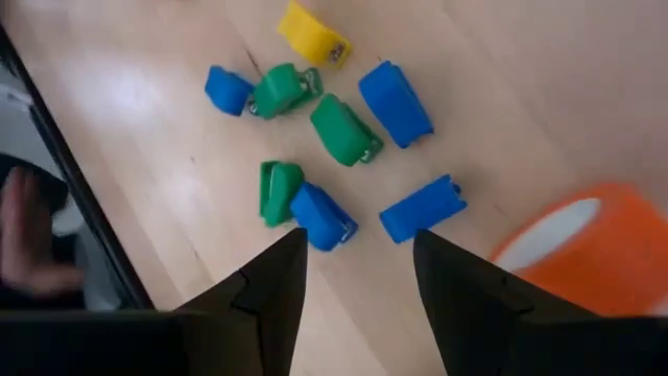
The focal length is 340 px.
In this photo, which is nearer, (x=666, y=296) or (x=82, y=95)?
(x=666, y=296)

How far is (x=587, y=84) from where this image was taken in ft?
0.44

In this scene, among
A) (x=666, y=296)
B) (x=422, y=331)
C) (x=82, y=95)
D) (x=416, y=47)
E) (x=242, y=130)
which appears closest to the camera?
(x=666, y=296)

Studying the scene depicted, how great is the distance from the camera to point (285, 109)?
19.5cm

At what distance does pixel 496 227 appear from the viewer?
15.8 cm

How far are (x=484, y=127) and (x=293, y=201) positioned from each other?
0.10 m

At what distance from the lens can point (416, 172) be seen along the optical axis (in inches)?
6.74

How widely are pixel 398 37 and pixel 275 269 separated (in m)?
0.14

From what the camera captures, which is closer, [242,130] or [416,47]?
[416,47]

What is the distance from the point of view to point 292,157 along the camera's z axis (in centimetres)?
20.6

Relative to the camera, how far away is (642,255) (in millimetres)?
88

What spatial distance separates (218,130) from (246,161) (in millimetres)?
32

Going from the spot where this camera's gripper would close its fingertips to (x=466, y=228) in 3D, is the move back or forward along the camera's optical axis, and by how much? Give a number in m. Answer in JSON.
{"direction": "forward", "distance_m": 0.055}

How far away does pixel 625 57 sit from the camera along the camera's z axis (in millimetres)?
127

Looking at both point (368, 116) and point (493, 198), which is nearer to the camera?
point (493, 198)

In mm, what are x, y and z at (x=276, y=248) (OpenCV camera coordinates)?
(-15, 16, 88)

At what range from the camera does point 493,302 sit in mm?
64

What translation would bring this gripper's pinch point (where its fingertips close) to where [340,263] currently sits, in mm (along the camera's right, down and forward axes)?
(-5, 27, 92)

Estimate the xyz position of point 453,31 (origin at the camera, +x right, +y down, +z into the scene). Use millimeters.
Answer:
(55, -71, 153)

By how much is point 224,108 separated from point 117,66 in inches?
5.92

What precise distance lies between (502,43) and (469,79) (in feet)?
0.06

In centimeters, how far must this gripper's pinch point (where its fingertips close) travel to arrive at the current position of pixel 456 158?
7.9

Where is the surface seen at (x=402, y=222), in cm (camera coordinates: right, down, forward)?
(3.3, 1.6, 15.7)

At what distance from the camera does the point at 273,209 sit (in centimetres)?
19.8

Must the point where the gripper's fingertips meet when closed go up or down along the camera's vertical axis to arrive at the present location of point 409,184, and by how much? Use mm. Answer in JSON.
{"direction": "up", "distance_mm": 20}

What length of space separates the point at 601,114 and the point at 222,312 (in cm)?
15.5

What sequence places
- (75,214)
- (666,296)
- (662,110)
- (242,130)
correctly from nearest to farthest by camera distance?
(666,296) < (662,110) < (242,130) < (75,214)
